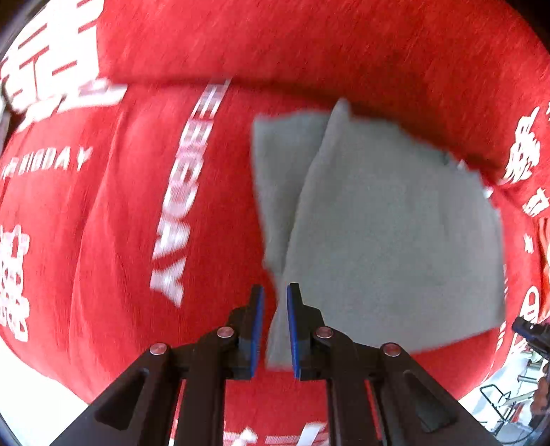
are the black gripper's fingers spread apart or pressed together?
the two fingers are spread apart a little, with a gap between them.
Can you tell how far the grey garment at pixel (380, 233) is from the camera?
0.188 metres.
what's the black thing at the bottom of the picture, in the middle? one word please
gripper
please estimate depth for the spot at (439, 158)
0.256 metres.
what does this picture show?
a black robot gripper is over a grey piece of fabric lying on a red cloth with white markings.
